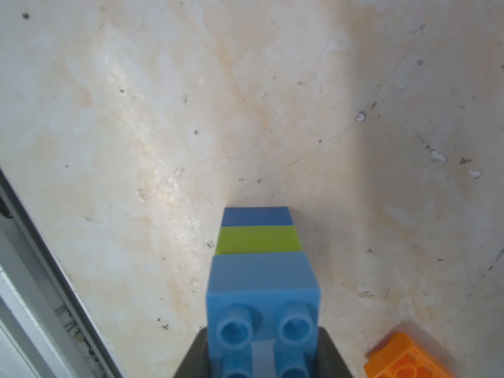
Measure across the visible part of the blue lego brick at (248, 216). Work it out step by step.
True size ≈ 3.0 cm
Opposite edges: (222, 217), (290, 216)
Apparent size = √((290 - 222)² + (217 - 216)²) = 68 px
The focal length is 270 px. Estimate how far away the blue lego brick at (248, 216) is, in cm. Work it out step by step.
Depth = focal length · true size / apparent size = 270 · 3.0 / 68 = 11.9 cm
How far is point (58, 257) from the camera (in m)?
0.130
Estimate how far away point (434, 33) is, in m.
0.110
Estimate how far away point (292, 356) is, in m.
0.071
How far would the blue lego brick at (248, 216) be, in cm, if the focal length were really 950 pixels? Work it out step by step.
Depth = focal length · true size / apparent size = 950 · 3.0 / 68 = 41.9 cm
